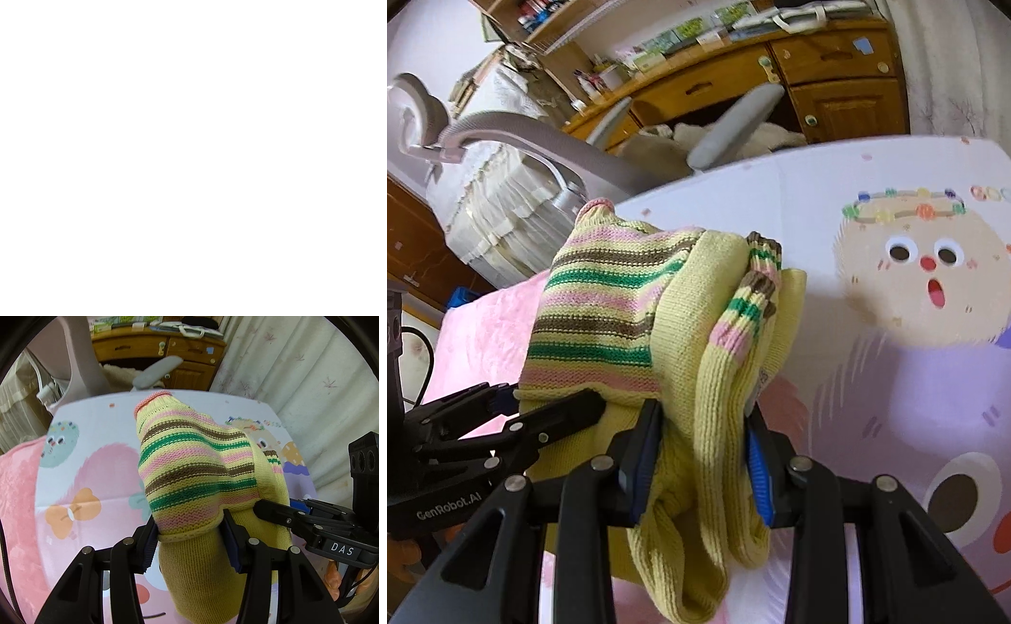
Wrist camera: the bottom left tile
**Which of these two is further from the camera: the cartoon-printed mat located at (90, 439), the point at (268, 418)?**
I'd go with the point at (268, 418).

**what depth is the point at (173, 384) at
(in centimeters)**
Maybe 82.6 centimeters.

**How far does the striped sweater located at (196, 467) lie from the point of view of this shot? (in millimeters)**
It's about 100 millimeters away.

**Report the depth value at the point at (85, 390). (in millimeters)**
Maybe 263 millimeters.

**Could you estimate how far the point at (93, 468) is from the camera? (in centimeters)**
Roughly 20.6 centimeters from the viewpoint.

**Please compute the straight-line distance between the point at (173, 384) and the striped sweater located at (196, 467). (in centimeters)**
That's roughly 95.3 centimeters.

